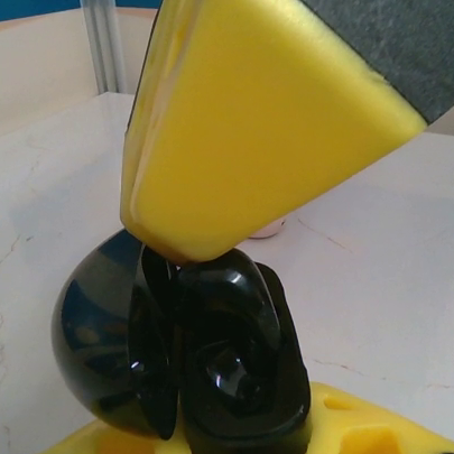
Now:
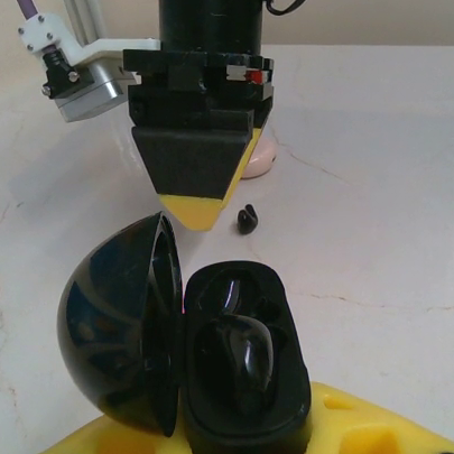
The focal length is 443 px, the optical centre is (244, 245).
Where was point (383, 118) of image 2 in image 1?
[387, 195]
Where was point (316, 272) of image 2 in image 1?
[320, 338]
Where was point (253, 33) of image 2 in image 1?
moved
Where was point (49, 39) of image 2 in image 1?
moved
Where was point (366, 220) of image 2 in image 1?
[369, 291]
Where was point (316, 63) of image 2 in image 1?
hidden
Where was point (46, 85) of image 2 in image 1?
moved
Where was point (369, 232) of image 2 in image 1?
[372, 304]
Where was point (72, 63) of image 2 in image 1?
moved
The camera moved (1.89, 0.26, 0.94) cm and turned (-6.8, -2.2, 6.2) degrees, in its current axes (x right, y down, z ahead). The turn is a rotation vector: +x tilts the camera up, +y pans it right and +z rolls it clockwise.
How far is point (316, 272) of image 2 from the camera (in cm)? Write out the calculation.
Match in image 1: (320, 338)
Lens distortion: small
Without the rotation = (320, 338) rotated by (6.8, 2.2, -6.2) degrees = (343, 275)
Parallax in x = 343 − 316 = 27 px
Pixels from centre = 343 − 244 = 99 px
Depth = (focal length × move right − pixels from centre × move ahead) / parallax = (443 × 1.89 − 99 × 0.94) / 27 = (837.27 − 93.06) / 27 = 744.21 / 27 = 27.6 cm
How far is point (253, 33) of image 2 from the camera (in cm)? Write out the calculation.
Match in image 1: it moved, so can't triangulate
Estimated depth ≈ 23.2 cm
